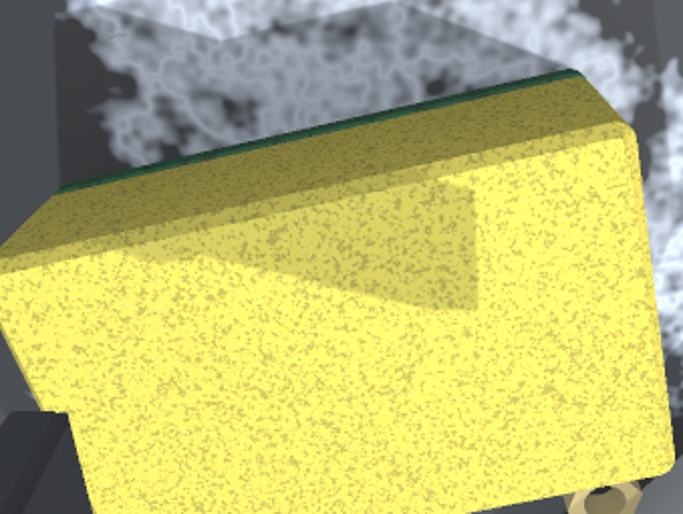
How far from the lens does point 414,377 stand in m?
0.146

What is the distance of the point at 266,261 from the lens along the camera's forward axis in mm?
137

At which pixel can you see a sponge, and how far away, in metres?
(347, 325), 0.142 metres

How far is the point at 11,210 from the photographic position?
0.592ft

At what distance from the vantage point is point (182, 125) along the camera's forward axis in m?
0.170

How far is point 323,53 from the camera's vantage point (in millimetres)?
162

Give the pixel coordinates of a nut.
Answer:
[605, 504]
